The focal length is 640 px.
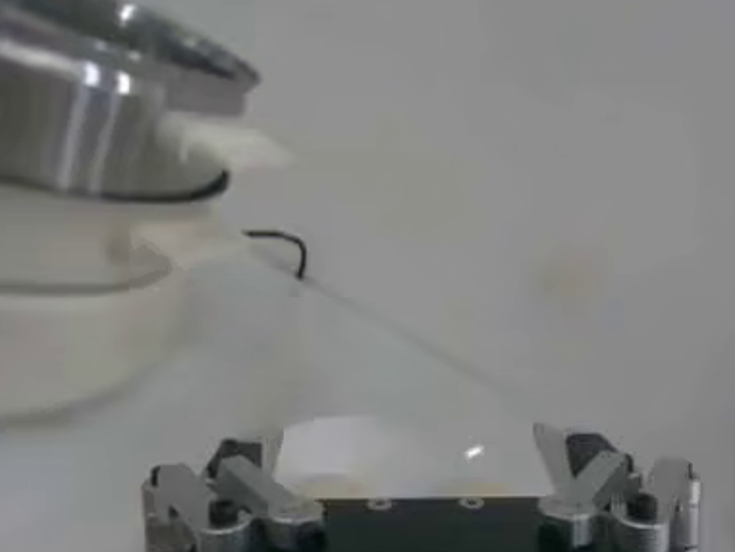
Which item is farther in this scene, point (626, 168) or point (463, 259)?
point (463, 259)

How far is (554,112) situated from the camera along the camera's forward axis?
0.584 metres

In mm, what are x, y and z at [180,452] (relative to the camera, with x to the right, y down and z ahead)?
(-113, 107, 387)

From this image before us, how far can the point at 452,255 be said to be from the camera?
2.102ft

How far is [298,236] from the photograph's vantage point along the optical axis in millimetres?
702

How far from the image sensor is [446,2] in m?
0.619

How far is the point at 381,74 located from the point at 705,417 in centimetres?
44.8

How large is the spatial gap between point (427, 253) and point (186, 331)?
272mm

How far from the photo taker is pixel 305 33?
686 millimetres

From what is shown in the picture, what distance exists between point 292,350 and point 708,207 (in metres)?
0.375

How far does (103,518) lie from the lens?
0.321m

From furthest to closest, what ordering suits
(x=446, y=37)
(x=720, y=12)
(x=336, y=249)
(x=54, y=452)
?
(x=336, y=249) → (x=446, y=37) → (x=720, y=12) → (x=54, y=452)

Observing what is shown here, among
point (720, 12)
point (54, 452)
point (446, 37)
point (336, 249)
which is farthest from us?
point (336, 249)

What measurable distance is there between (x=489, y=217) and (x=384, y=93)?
0.166 m

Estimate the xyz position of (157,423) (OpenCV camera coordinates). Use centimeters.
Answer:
(-12.8, 9.0, 39.2)

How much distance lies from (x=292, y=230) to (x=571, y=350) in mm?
319

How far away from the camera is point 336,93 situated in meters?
0.676

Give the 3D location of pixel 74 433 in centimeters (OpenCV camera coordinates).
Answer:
(-16.0, 8.6, 35.0)

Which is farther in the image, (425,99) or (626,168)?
(425,99)

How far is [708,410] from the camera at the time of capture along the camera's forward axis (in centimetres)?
55.5

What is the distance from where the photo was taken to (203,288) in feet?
1.722

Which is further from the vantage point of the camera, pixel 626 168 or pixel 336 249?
pixel 336 249

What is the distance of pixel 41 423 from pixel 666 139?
1.694 ft
